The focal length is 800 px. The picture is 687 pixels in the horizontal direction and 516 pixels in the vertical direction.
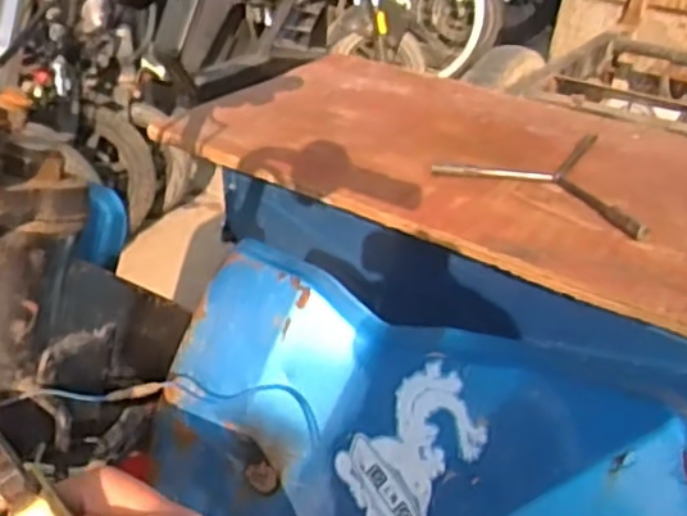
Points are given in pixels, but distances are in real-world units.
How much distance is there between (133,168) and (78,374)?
1461 millimetres

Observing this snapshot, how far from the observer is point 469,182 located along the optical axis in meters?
0.834

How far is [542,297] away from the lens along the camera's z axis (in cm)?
80.5

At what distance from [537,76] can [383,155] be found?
33.55 inches

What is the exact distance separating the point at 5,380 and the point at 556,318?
0.562m

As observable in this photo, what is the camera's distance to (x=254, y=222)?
1.035 meters

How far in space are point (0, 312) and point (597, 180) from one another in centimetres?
65.0

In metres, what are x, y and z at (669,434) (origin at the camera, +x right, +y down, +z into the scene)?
(0.129, 0.070, 0.317)

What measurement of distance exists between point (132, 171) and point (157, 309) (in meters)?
1.423

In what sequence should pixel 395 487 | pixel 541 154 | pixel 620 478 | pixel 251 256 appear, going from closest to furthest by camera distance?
pixel 620 478 → pixel 395 487 → pixel 251 256 → pixel 541 154

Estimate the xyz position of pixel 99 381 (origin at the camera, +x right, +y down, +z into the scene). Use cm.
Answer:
(-13.6, 6.9, 45.0)

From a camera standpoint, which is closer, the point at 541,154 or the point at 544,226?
the point at 544,226

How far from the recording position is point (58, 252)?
39.4cm

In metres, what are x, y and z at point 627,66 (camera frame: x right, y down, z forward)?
(0.684, -0.462, 1.919)

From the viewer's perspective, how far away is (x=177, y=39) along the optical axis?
980 mm

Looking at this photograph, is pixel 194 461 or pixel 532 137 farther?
pixel 532 137

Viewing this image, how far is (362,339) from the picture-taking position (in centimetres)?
43.1

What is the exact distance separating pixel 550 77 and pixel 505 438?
132.8cm

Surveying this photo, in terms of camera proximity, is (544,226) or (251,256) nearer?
(251,256)

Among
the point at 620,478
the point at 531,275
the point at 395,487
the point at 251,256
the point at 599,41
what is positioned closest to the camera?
the point at 620,478

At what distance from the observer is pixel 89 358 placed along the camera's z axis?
17.16 inches

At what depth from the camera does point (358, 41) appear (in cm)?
239.2

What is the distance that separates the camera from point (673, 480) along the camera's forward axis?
314mm
